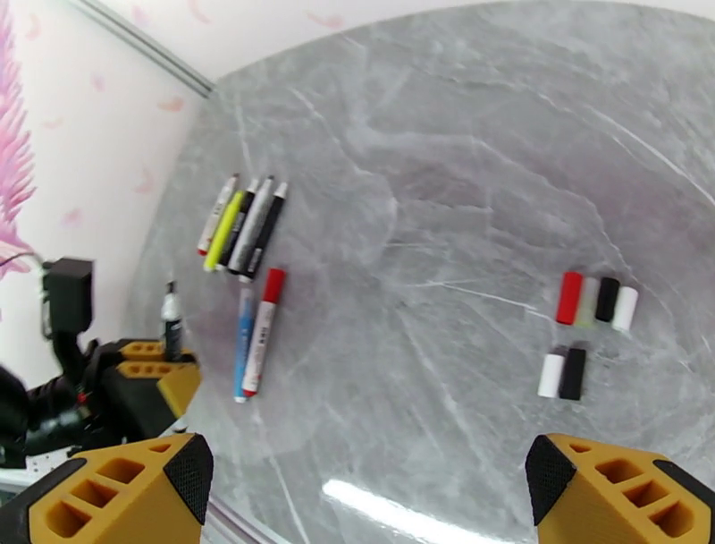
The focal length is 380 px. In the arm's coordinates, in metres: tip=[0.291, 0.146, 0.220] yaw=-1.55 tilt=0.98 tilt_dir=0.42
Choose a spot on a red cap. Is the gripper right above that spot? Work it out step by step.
Red cap: at (567, 297)
Going straight down, the gripper lands at: (507, 428)
Offset right in the picture ≈ 0.059 m
Offset up in the picture ≈ 0.090 m
Picture right, in the arm's axes = (cos(yaw), sin(yaw)) = (cos(-1.55), sin(-1.55)) = (0.021, -1.000)
Picture up, in the arm's axes = (-sin(yaw), cos(yaw)) = (1.000, 0.021)
Move = offset right × picture right + offset up × picture up = 0.059 × (0.021, -1.000) + 0.090 × (1.000, 0.021) = (0.091, -0.057) m
Goal = tip + move = (0.291, 0.146) + (0.091, -0.057) = (0.382, 0.089) m
Length of the move = √(0.091² + (-0.057)²) = 0.107 m
Lined up (within 0.02 m)? 0.107 ≥ 0.02, so no
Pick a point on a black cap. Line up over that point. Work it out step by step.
Black cap: at (608, 300)
Going straight down, the gripper lands at: (507, 428)
Offset right in the picture ≈ 0.091 m
Offset up in the picture ≈ 0.082 m
Picture right, in the arm's axes = (cos(yaw), sin(yaw)) = (cos(-1.55), sin(-1.55)) = (0.021, -1.000)
Picture up, in the arm's axes = (-sin(yaw), cos(yaw)) = (1.000, 0.021)
Move = offset right × picture right + offset up × picture up = 0.091 × (0.021, -1.000) + 0.082 × (1.000, 0.021) = (0.084, -0.089) m
Goal = tip + move = (0.291, 0.146) + (0.084, -0.089) = (0.375, 0.057) m
Length of the move = √(0.084² + (-0.089)²) = 0.122 m
Lined up before moving (within 0.02 m)? 0.122 ≥ 0.02, so no
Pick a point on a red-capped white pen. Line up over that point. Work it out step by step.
Red-capped white pen: at (261, 333)
Going straight down, the gripper lands at: (507, 428)
Offset right in the picture ≈ -0.246 m
Offset up in the picture ≈ 0.105 m
Picture right, in the arm's axes = (cos(yaw), sin(yaw)) = (cos(-1.55), sin(-1.55)) = (0.021, -1.000)
Picture up, in the arm's axes = (-sin(yaw), cos(yaw)) = (1.000, 0.021)
Move = offset right × picture right + offset up × picture up = -0.246 × (0.021, -1.000) + 0.105 × (1.000, 0.021) = (0.100, 0.248) m
Goal = tip + move = (0.291, 0.146) + (0.100, 0.248) = (0.391, 0.394) m
Length of the move = √(0.100² + 0.248²) = 0.267 m
Lined up before moving (within 0.02 m)? 0.267 ≥ 0.02, so no
